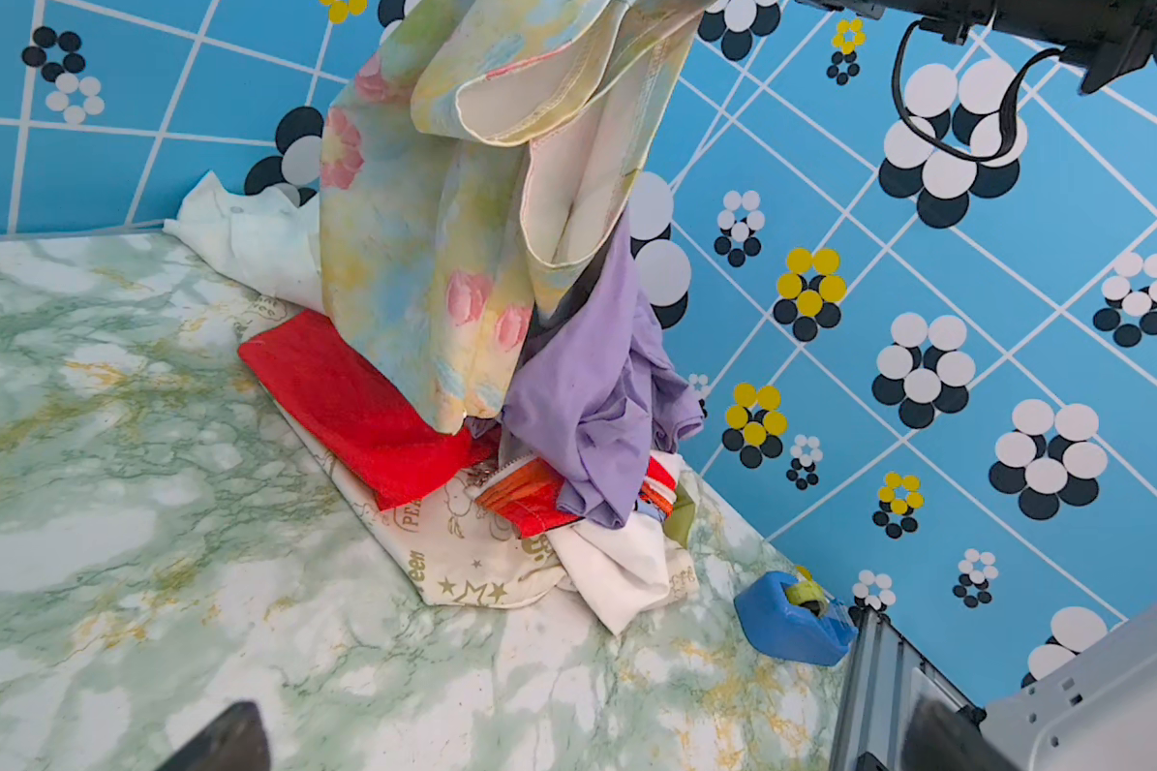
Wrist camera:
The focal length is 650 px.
### If each half of the frame held a separate inventory, which half's inventory, left or right, would be missing the blue tape dispenser?
left

### A hand reaching in from which edge of the photo is more likely to knock the blue tape dispenser, left or right?
right

